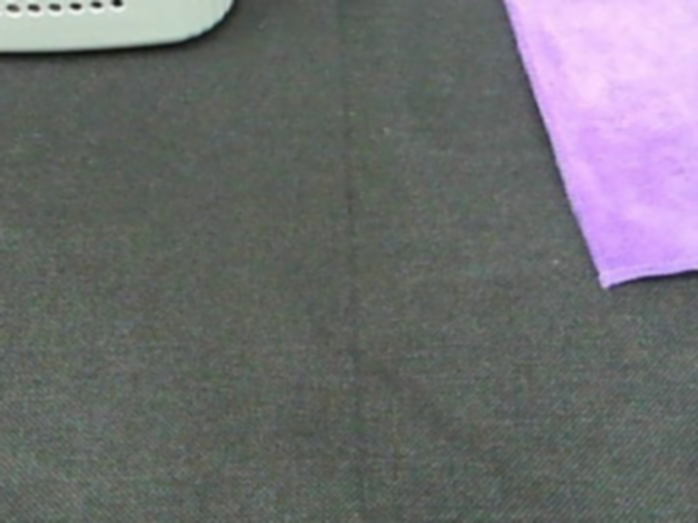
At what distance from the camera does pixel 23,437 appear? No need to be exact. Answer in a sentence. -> That's 34 cm.
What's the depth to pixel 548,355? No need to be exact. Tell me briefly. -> Roughly 36 cm from the viewpoint.
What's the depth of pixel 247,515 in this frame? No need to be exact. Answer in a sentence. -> It's 32 cm away.
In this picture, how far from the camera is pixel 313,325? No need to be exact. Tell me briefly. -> About 37 cm from the camera.
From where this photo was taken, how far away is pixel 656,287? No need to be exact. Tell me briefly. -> Maybe 38 cm.
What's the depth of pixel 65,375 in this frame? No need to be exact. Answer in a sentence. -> The camera is 35 cm from pixel 65,375.
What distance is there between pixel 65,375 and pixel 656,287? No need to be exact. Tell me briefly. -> approx 22 cm
